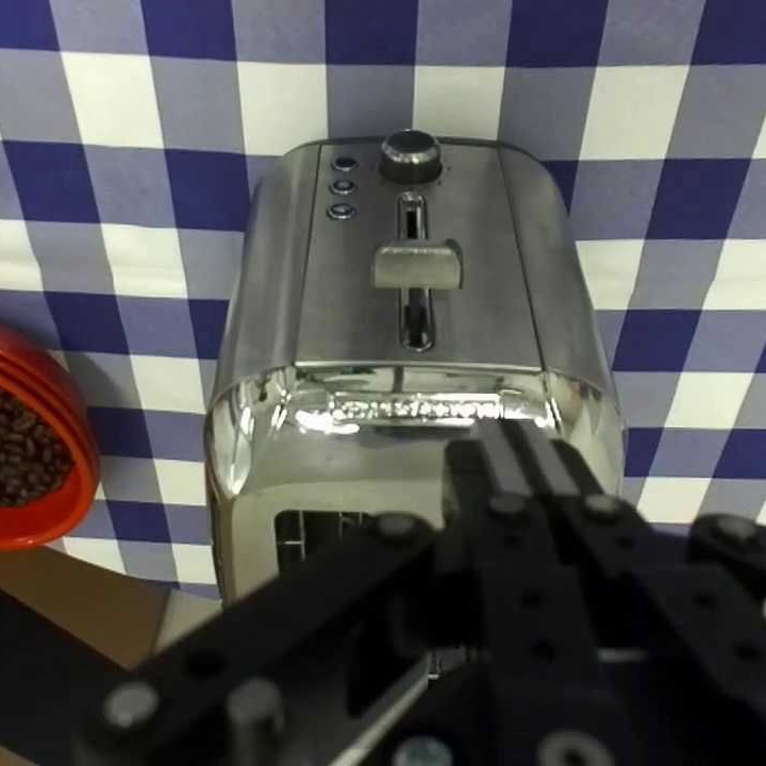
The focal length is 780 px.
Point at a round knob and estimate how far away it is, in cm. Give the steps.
Location: (411, 161)
Edge pixels: (382, 159), (440, 153)
Size in the image = √((440 − 382)² + (159 − 153)²) = 58 px
True size ≈ 2.4 cm
Depth = focal length × true size ÷ size in the image = 780 × 2.4 ÷ 58 = 32.3 cm
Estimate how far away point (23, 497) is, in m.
0.489
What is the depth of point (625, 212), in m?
0.386
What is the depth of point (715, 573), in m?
0.104
